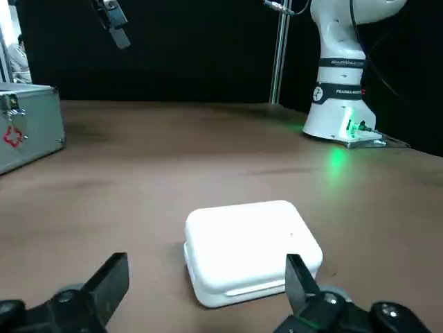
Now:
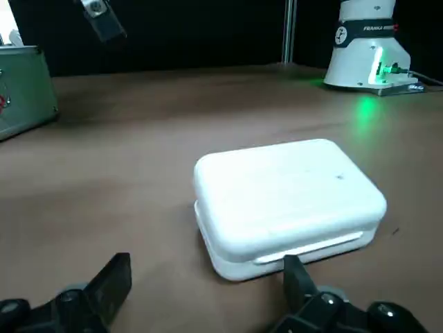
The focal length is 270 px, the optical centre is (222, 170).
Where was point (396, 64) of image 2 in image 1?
[363, 122]
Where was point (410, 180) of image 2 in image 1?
[354, 232]
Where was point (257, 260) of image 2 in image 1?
[227, 293]
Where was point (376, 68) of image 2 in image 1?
[346, 124]
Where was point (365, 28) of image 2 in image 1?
[337, 91]
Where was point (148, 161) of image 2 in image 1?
[145, 200]
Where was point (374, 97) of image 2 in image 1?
[344, 148]
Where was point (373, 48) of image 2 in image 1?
[344, 107]
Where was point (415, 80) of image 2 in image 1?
[380, 136]
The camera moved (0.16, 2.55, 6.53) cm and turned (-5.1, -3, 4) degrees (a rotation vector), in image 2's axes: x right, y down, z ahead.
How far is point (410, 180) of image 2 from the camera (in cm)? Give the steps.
In image 1: (354, 232)
Lens distortion: small
Corrected for the turn = (354, 232) rotated by (5.1, 3, -4) degrees = (373, 199)
Disparity in x = 373 - 410 = -37 px
Pixels from centre = 373 - 222 = 151 px
Depth = (focal length * move right - pixels from centre * move ahead) / disparity = (270 * 0.16 - 151 * 6.53) / (-37) = (43.2 - 986.03) / (-37) = -942.83 / (-37) = 25.5 cm
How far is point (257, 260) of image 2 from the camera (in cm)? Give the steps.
In image 1: (227, 293)
Lens distortion: small
Corrected for the turn = (227, 293) rotated by (5.1, 3, -4) degrees = (248, 264)
Disparity in x = 248 - 257 = -9 px, too small to triangulate
Estimated depth: about 14.1 cm
